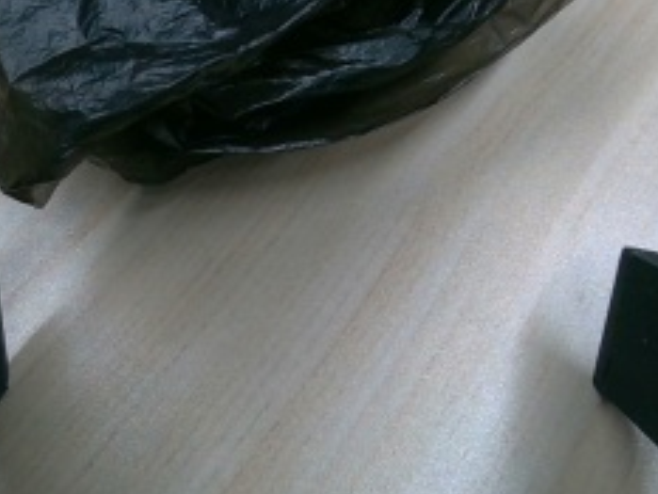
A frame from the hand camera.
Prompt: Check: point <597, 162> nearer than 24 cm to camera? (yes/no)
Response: Yes.

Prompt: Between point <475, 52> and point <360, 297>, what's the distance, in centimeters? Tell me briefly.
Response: I get 4.9 cm.

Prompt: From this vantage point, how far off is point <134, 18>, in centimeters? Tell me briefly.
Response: 7.7 cm from the camera.

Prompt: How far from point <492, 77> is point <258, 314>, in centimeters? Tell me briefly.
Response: Around 7.1 cm, point to point.

